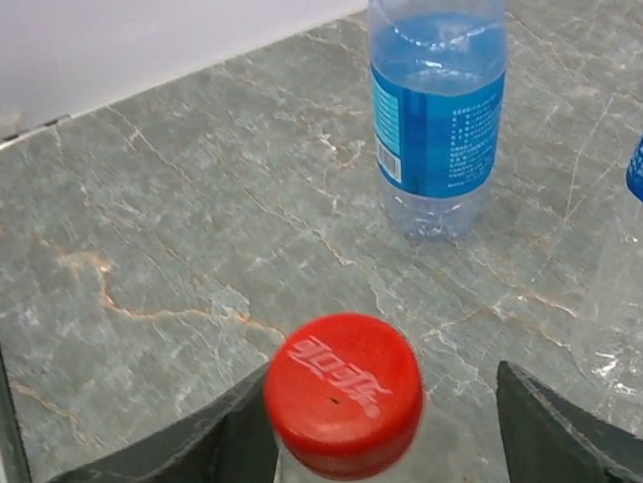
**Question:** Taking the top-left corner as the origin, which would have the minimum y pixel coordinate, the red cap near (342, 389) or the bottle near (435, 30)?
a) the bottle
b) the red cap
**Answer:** a)

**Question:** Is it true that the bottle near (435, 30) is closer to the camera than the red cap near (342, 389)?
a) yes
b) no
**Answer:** b)

